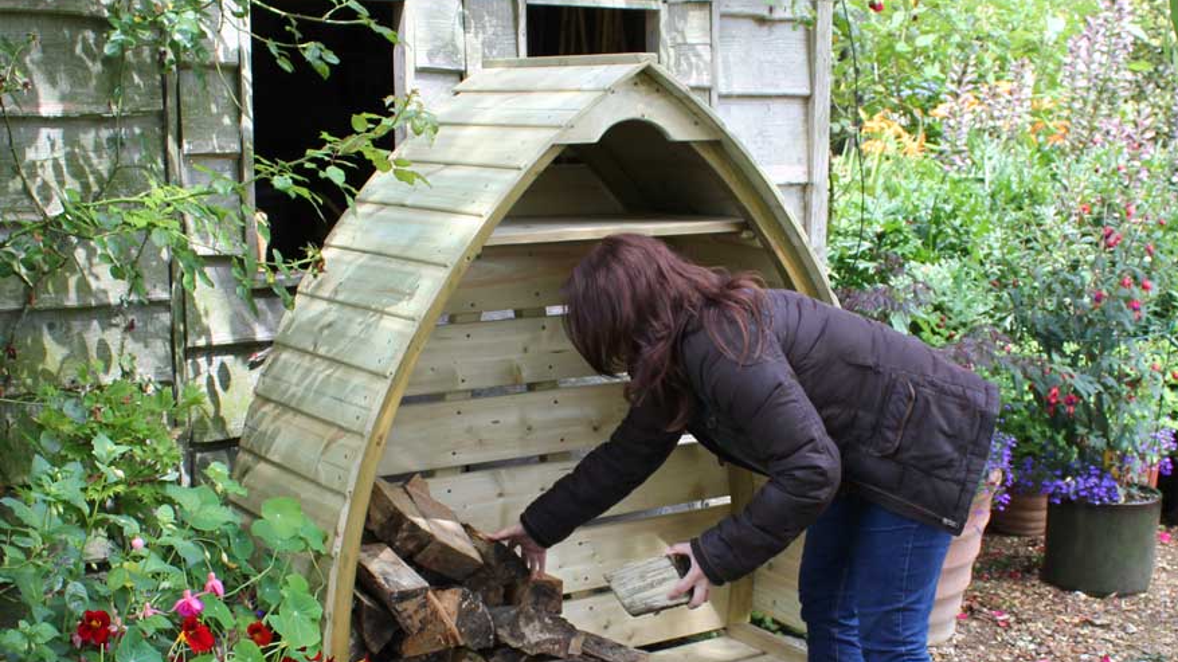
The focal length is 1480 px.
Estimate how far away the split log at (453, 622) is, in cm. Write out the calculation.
Edge pixels: (402, 642), (494, 642)
True span ≈ 23.3 cm
Span in the image = 494 − 402 = 92 px
Distance = focal length × true span / span in the image = 1480 × 23.3 / 92 = 374.8 cm
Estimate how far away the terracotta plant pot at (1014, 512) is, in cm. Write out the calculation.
Edge pixels: (991, 516), (1046, 516)
True span ≈ 25.0 cm
Span in the image = 1046 − 991 = 55 px
Distance = focal length × true span / span in the image = 1480 × 25.0 / 55 = 672.7 cm
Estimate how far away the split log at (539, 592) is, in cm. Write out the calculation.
Edge pixels: (508, 594), (563, 594)
True span ≈ 14.7 cm
Span in the image = 563 − 508 = 55 px
Distance = focal length × true span / span in the image = 1480 × 14.7 / 55 = 395.6 cm
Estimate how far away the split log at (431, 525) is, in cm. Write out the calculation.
Edge pixels: (375, 482), (473, 575)
True span ≈ 34.8 cm
Span in the image = √((473 − 375)² + (575 − 482)²) = 135 px
Distance = focal length × true span / span in the image = 1480 × 34.8 / 135 = 381.5 cm
